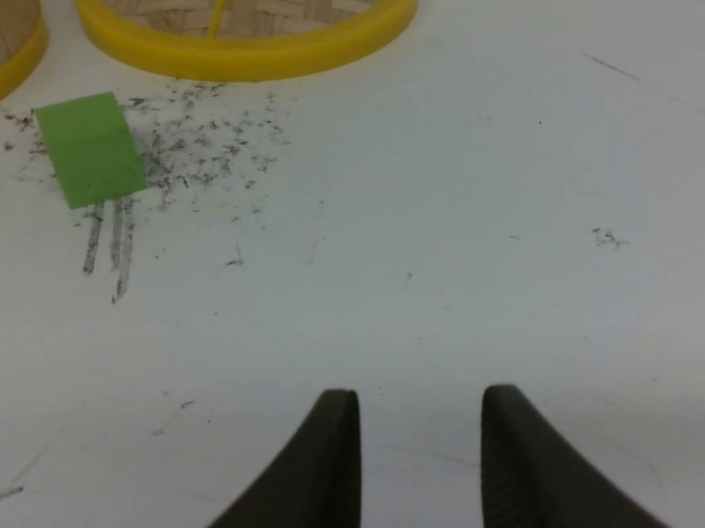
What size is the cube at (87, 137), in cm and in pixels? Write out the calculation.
Actual size ≈ 4.6 cm
Edges: (75, 99), (108, 199)
Size in the image = sqrt((108 - 75)^2 + (199 - 99)^2) = 105 px
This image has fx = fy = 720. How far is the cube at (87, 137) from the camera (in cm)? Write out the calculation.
Distance from the camera = focal length * actual size / size in the image = 720 * 4.6 / 105 = 31.5 cm
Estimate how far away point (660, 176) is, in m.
0.345
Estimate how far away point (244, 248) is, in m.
0.307
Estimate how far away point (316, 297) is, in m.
0.287
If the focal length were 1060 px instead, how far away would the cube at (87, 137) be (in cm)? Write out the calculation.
Distance from the camera = focal length * actual size / size in the image = 1060 * 4.6 / 105 = 46.4 cm
